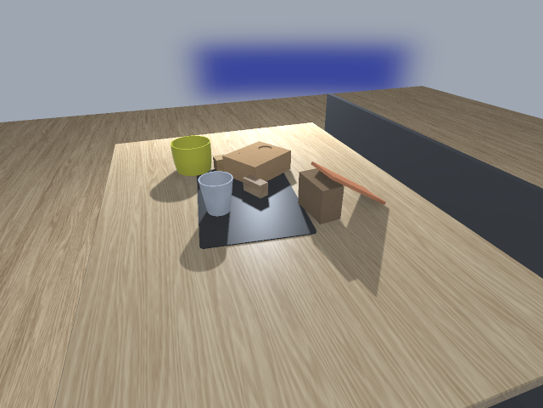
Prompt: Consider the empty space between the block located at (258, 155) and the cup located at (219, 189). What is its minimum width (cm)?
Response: 11.6cm

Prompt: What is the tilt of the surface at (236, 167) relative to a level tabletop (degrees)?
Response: 90°

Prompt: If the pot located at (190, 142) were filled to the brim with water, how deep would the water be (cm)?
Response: 8.7cm

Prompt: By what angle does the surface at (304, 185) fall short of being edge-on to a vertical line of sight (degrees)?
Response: 0°

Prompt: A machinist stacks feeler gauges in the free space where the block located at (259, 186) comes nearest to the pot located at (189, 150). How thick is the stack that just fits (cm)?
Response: 17.3cm

